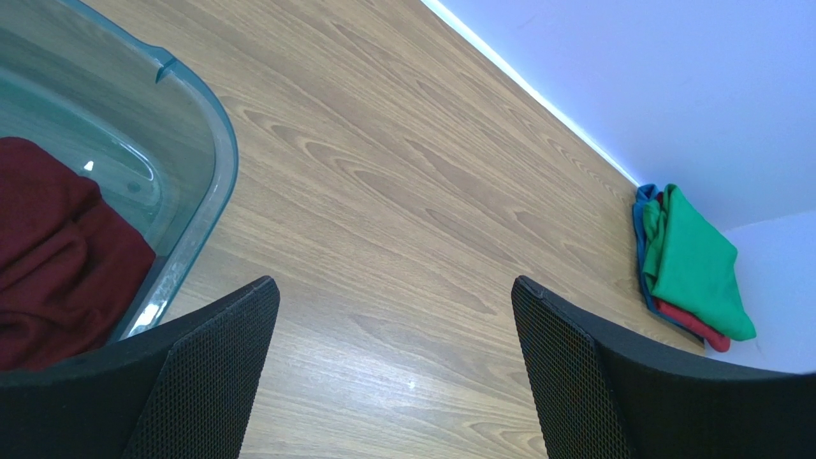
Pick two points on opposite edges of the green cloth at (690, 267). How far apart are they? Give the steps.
Real span ≈ 29.9 cm
Edge pixels: (643, 218), (755, 335)
Span in pixels = √((755 − 643)² + (335 − 218)²) = 162 px
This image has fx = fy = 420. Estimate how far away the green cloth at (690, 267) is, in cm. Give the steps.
Distance from the camera = focal length × real span / span in pixels = 420 × 29.9 / 162 = 77.5 cm
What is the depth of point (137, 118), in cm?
31.0
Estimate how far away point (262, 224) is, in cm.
36.4
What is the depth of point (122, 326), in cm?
23.8
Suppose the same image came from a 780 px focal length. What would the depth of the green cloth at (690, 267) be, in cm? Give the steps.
Distance from the camera = focal length × real span / span in pixels = 780 × 29.9 / 162 = 144.0 cm
